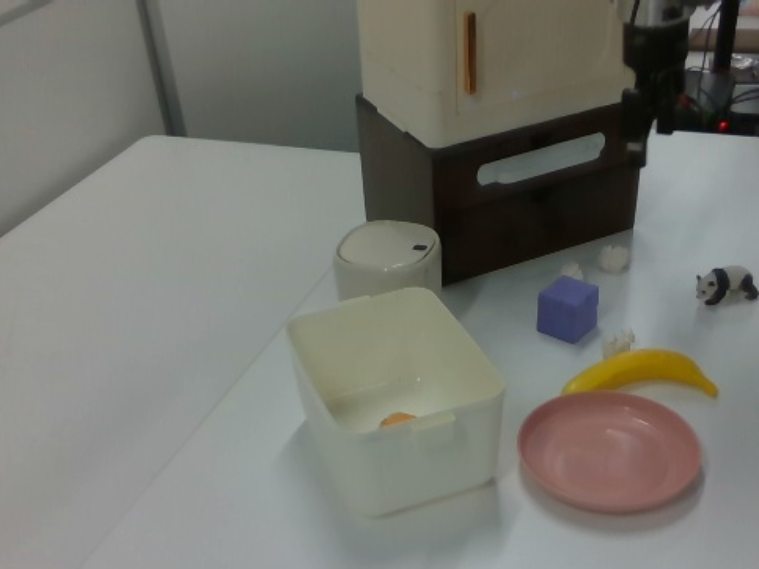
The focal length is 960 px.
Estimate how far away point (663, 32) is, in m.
1.091
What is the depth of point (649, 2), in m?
1.057
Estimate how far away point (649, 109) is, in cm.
115.1
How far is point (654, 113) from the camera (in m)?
1.138
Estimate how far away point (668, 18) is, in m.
1.064
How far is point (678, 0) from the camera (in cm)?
96.6
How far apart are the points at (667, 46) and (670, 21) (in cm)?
3.2
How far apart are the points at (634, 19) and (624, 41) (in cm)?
4.3
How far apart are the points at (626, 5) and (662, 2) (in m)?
0.042
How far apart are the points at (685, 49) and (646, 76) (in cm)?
5.3
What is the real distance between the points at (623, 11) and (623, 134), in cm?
13.6
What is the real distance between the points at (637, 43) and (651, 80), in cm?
4.8
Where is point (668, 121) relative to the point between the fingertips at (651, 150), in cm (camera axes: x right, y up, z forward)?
2.5, 3.9, 1.2
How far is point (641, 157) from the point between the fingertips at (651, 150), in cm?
5.1
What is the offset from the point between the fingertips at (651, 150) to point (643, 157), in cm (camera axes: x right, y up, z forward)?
-2.1, -2.0, -4.3
